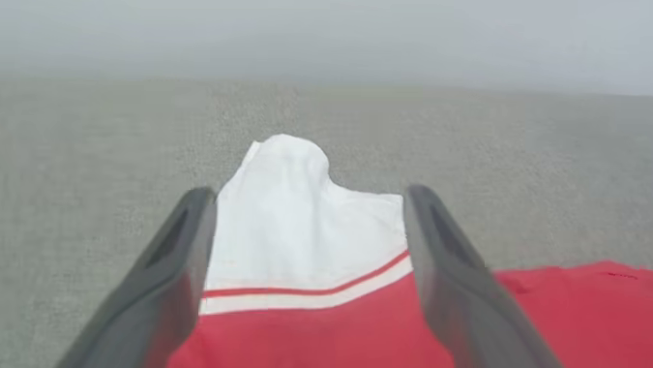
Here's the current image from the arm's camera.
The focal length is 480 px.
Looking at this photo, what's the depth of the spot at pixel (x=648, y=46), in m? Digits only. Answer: 0.702
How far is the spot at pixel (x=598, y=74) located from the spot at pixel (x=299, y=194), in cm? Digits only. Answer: 63.0
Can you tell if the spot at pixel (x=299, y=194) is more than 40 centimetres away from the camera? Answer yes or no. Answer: no
